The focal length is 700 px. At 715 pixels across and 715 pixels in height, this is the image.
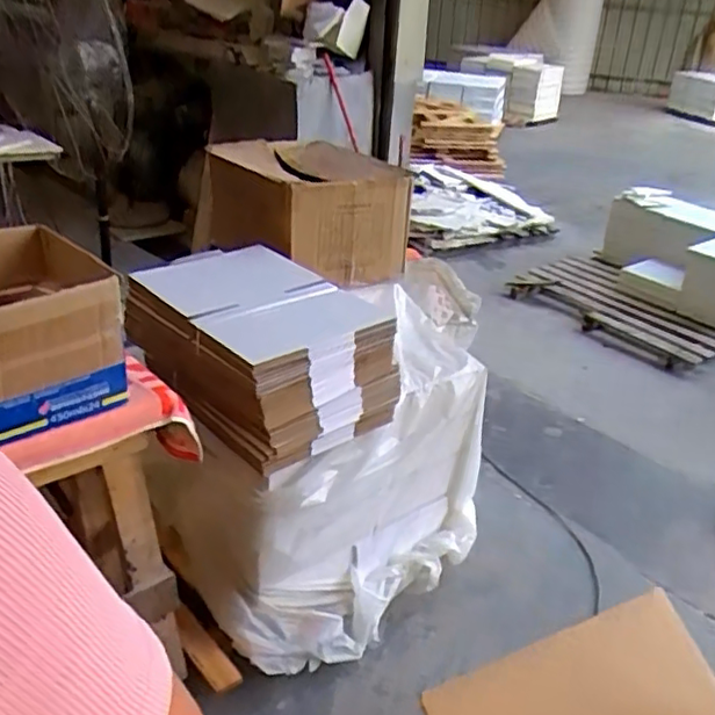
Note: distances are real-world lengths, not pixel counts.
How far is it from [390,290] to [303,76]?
2.693 ft

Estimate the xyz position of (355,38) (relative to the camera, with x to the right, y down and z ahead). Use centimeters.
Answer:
(-0.5, -87.6, 192.9)

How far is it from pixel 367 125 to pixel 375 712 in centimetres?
162.7

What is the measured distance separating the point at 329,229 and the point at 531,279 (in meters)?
1.379

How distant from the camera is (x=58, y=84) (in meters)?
1.692

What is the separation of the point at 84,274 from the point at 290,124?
3.921 ft

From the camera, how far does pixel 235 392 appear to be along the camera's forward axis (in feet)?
3.704

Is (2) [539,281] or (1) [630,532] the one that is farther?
(2) [539,281]

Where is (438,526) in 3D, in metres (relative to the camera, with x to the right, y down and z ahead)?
(0.190, 0.397, 1.651)

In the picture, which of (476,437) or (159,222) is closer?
(476,437)

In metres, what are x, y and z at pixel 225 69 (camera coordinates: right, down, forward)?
(-0.385, -0.844, 2.052)

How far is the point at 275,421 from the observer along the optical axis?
3.675 feet

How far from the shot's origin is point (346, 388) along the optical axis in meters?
1.201

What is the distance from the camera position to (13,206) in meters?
2.116

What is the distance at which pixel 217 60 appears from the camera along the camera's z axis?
6.941 ft

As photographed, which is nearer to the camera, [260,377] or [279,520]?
[260,377]

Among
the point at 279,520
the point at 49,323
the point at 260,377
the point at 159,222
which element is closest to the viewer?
the point at 49,323

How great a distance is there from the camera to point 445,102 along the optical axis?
105.39 inches

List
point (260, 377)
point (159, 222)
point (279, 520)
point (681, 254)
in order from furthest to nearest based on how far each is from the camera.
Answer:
1. point (159, 222)
2. point (681, 254)
3. point (279, 520)
4. point (260, 377)

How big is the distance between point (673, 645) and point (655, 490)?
1.670 metres

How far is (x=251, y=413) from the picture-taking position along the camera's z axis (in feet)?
3.683

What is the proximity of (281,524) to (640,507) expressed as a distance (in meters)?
1.148

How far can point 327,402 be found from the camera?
1.180 meters
